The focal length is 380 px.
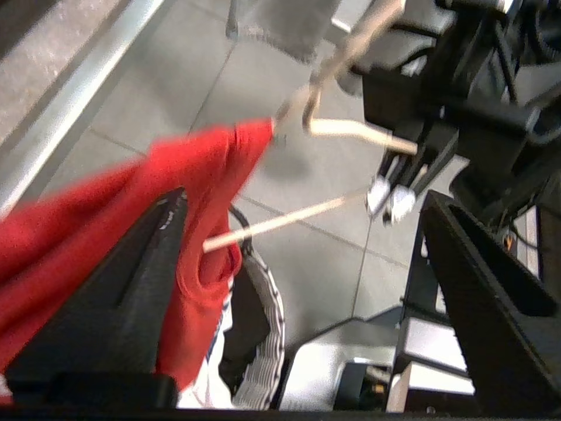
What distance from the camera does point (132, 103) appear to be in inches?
50.32

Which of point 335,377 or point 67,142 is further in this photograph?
point 67,142

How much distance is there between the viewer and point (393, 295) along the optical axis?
1144mm

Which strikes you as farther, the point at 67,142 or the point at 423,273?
the point at 67,142

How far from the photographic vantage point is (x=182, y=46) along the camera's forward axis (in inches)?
57.36

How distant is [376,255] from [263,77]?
79.9cm

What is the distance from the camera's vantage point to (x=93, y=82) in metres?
1.140

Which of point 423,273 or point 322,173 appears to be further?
point 322,173

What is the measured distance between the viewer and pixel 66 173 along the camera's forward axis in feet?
3.592

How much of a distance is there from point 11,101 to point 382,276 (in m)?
1.070

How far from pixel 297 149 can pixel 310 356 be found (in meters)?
0.803

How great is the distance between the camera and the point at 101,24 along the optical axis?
1.014 metres

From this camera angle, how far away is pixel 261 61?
1.507 metres

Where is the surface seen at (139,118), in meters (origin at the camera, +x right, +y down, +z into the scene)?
(-0.475, -0.307, 1.254)

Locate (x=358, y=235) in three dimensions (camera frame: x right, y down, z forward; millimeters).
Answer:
(246, 82, 1217)

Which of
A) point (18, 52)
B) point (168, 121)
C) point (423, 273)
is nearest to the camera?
point (423, 273)

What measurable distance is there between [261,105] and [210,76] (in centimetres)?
22.2

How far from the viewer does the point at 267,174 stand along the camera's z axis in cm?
124.5

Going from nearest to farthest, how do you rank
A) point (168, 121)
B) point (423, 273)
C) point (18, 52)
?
point (423, 273) → point (18, 52) → point (168, 121)

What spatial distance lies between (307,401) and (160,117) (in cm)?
99.6

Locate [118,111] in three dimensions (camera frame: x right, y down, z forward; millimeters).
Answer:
(-545, -330, 1250)

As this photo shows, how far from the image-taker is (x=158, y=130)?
48.91 inches

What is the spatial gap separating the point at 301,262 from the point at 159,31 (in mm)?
1073
